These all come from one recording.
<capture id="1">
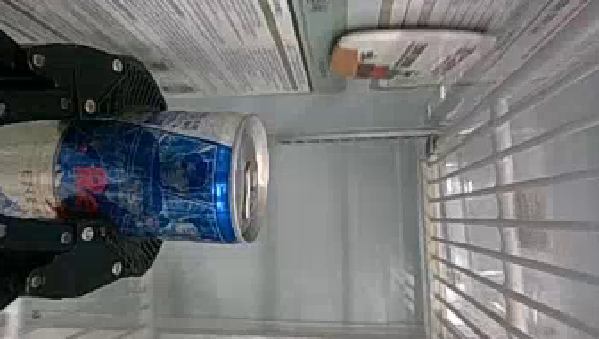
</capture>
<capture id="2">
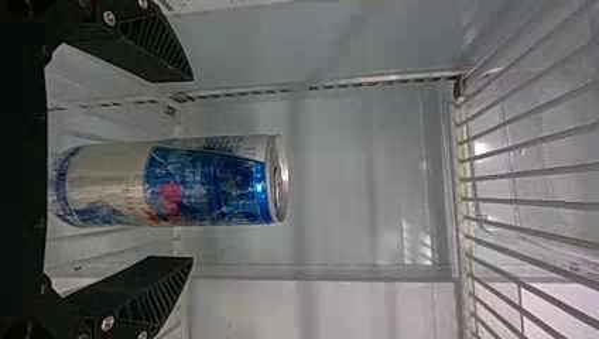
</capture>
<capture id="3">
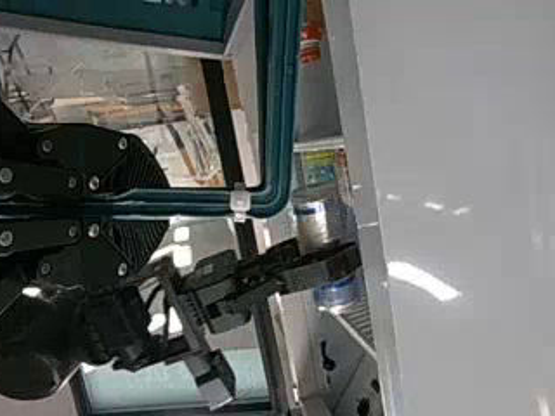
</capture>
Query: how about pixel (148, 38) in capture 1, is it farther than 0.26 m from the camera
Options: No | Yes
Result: No
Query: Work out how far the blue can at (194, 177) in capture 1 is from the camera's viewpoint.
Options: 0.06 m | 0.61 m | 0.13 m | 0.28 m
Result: 0.13 m
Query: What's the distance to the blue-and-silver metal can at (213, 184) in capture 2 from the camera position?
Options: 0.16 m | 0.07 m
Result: 0.16 m
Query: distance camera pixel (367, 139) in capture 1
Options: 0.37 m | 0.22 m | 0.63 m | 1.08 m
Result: 0.37 m
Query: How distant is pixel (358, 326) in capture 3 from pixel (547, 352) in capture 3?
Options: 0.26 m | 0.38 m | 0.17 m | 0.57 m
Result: 0.26 m
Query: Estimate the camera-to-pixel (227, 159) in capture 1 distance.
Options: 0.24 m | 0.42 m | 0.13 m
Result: 0.13 m
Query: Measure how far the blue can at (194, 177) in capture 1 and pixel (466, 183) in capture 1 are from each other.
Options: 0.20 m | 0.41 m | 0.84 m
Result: 0.20 m
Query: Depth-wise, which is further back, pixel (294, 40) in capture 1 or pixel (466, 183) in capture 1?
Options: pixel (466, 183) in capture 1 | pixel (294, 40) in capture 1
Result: pixel (466, 183) in capture 1
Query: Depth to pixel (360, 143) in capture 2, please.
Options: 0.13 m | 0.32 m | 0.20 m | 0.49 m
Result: 0.32 m
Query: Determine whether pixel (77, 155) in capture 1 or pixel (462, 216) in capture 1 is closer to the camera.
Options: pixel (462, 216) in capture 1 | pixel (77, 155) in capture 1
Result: pixel (77, 155) in capture 1
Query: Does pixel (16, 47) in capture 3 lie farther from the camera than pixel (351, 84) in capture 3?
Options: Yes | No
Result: Yes
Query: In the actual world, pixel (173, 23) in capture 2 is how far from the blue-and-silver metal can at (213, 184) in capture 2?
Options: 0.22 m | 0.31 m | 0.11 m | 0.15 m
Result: 0.11 m
